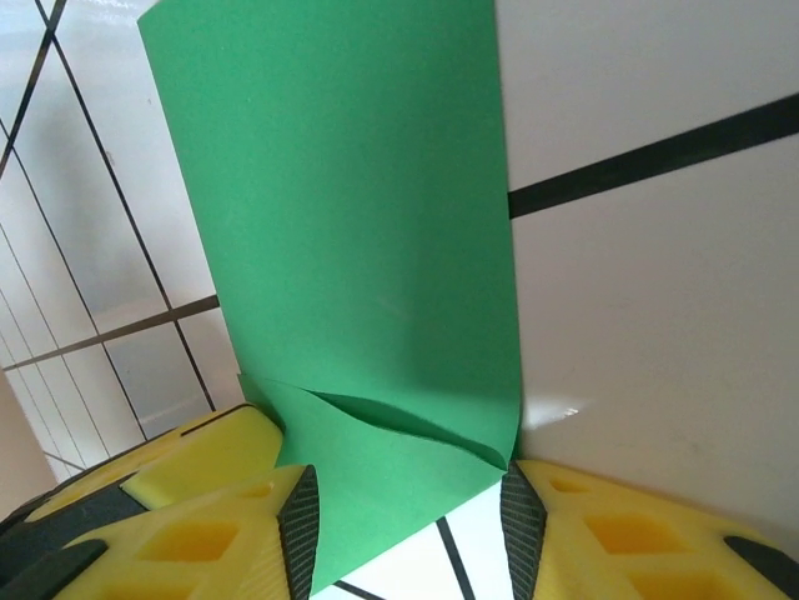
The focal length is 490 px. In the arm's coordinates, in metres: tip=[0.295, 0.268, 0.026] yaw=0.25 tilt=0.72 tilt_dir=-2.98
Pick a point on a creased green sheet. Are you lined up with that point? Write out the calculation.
Creased green sheet: pixel (337, 125)
Going straight down, the gripper lands at: (451, 452)
Offset right in the image: about -0.026 m
Offset up in the image: about 0.063 m
Image right, in the arm's axes = (cos(yaw), sin(yaw)) = (cos(0.25), sin(0.25)) = (0.969, 0.247)
Image up, in the arm's axes = (-sin(yaw), cos(yaw)) = (-0.247, 0.969)
Move = offset right * image right + offset up * image up = -0.026 * (0.969, 0.247) + 0.063 * (-0.247, 0.969) = (-0.041, 0.055) m
Target = tip + move = (0.295, 0.268) + (-0.041, 0.055) = (0.254, 0.323) m
Length of the move = sqrt((-0.041)^2 + 0.055^2) = 0.069 m
Lined up (within 0.02 m)? 0.069 >= 0.02, so no
